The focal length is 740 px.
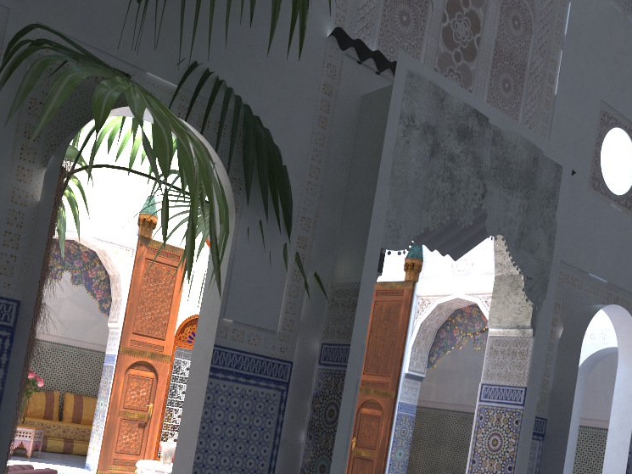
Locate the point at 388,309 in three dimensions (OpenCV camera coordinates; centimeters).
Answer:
(75, 74, 769)

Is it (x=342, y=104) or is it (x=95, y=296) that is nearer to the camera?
(x=342, y=104)

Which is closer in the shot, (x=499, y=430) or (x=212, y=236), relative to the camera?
(x=212, y=236)

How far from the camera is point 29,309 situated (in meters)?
2.30

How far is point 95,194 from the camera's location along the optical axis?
7437 millimetres

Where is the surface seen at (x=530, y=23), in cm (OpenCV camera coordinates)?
(112, -109, 419)

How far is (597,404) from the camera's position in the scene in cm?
813

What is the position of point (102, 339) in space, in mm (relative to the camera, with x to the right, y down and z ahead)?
(-2817, 1335, 9674)

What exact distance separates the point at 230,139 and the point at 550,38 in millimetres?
2191

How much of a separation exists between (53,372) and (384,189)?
7.40 metres

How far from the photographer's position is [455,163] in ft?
10.9

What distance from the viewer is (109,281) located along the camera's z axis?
7.72 meters

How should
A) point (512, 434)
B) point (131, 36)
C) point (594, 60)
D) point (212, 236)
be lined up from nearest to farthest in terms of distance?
point (212, 236) → point (131, 36) → point (512, 434) → point (594, 60)

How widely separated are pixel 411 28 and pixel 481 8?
53cm

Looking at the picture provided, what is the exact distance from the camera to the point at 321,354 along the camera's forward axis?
3.13 m

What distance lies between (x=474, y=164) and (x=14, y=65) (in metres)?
1.96

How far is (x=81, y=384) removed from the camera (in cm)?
942

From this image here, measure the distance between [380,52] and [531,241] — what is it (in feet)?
3.66

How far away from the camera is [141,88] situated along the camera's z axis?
246 cm

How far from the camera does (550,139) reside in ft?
13.9

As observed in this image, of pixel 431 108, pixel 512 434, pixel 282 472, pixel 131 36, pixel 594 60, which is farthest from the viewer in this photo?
pixel 594 60

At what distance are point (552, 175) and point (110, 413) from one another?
5.11 m

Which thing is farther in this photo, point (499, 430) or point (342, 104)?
point (499, 430)
